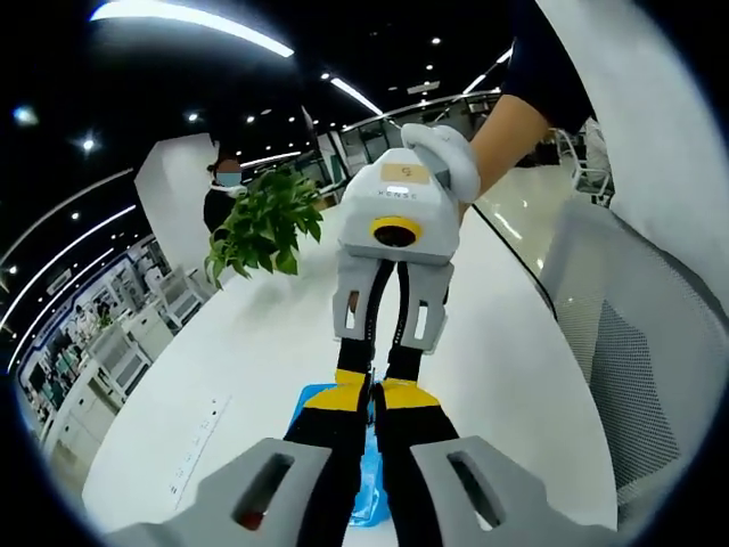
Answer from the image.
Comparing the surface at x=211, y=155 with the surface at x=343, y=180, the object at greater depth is the surface at x=211, y=155.
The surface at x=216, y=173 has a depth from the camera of 1.3 m.
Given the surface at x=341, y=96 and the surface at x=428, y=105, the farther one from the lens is the surface at x=428, y=105.
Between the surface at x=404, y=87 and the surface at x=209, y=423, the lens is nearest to the surface at x=209, y=423.
